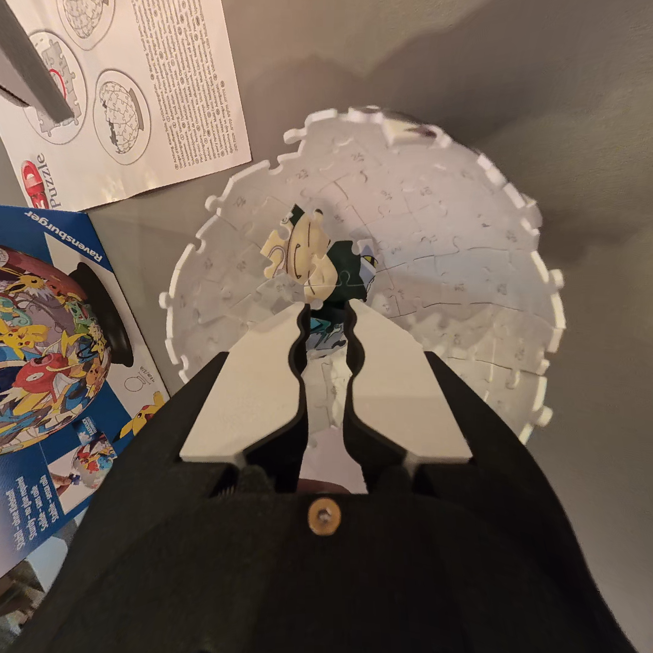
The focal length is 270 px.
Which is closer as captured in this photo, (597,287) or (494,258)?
(494,258)

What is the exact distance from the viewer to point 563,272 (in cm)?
13.4

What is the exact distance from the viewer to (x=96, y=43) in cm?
16.8

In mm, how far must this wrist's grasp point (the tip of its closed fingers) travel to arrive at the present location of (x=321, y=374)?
46

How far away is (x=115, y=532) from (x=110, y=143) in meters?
0.237

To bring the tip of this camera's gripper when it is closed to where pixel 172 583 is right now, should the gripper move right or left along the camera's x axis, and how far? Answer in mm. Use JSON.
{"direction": "left", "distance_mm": 24}

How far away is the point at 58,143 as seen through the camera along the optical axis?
19.7cm

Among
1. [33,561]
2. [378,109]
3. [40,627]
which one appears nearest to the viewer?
[40,627]

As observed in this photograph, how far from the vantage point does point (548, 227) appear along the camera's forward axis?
0.131 m

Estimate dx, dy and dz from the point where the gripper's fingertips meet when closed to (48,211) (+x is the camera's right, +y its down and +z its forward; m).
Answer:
(-0.189, -0.068, 0.043)

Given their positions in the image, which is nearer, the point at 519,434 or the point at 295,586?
the point at 295,586

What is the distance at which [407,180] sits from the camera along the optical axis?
0.093 meters

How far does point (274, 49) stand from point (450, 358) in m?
0.181

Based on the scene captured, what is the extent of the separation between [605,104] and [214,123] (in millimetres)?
191

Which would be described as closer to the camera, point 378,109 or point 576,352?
point 378,109

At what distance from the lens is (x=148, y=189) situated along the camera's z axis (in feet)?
0.609

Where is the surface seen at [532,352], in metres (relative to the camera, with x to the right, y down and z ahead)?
(0.064, 0.008, 0.086)

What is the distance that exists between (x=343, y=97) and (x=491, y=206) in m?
0.110

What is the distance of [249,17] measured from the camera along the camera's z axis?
5.59 inches

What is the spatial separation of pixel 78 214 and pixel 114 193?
35 millimetres

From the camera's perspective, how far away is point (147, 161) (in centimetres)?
18.0

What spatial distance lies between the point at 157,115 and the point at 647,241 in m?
0.269

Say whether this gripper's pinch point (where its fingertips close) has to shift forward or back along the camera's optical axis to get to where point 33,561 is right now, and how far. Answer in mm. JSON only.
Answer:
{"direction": "forward", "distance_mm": 299}

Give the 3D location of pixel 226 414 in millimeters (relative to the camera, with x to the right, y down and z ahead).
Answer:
(-26, 23, 72)

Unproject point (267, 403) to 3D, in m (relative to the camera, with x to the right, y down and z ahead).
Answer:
(-0.016, 0.021, 0.075)

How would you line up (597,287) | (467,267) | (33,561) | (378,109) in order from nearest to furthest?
(378,109) → (467,267) → (597,287) → (33,561)

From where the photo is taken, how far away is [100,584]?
0.041 meters
